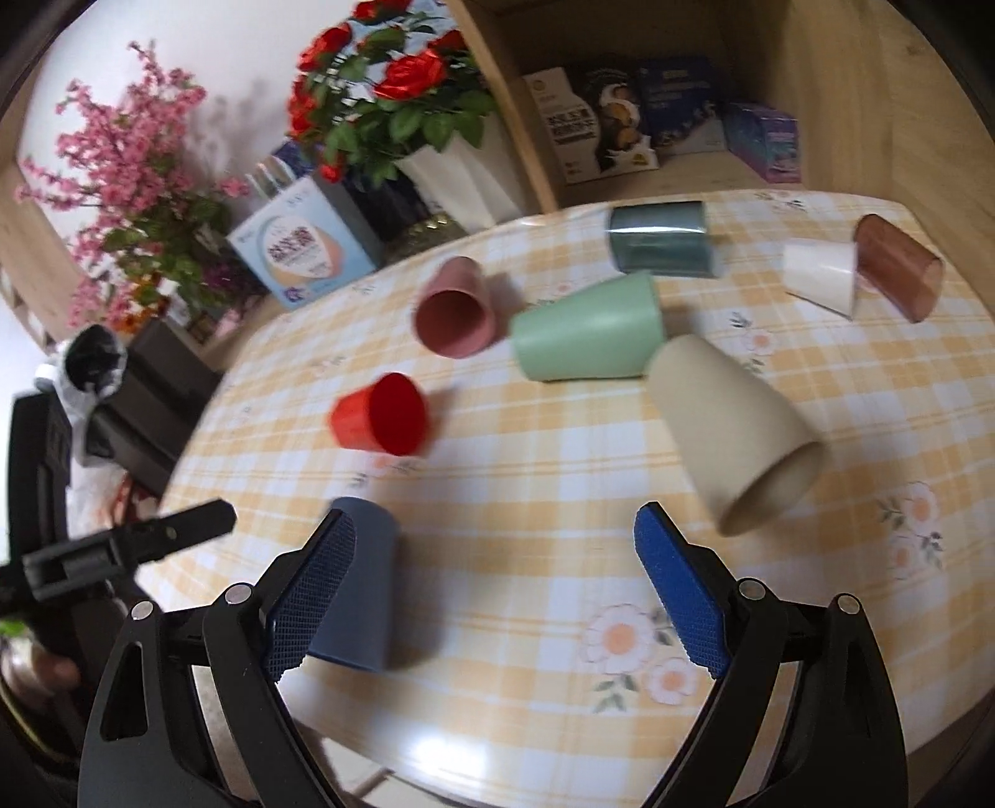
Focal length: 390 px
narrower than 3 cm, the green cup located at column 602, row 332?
no
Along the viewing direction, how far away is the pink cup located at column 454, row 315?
38 cm
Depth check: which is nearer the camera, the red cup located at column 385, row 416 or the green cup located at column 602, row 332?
the green cup
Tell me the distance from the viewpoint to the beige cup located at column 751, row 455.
14 cm
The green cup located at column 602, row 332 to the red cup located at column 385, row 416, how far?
17 cm
